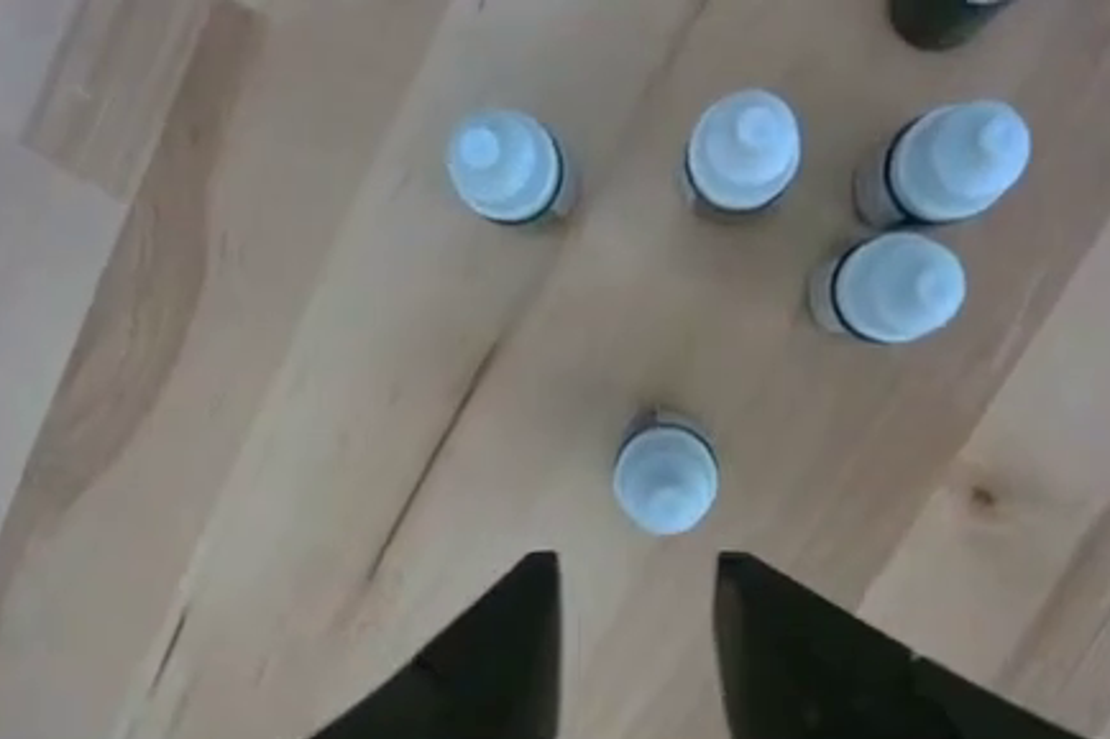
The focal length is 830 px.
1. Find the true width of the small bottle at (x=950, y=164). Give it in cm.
Approximately 1.7 cm
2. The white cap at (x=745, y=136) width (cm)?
Approximately 1.7 cm
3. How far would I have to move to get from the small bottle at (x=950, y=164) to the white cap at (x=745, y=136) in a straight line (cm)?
Approximately 3.1 cm
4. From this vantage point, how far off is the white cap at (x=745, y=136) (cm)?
Approximately 12.5 cm
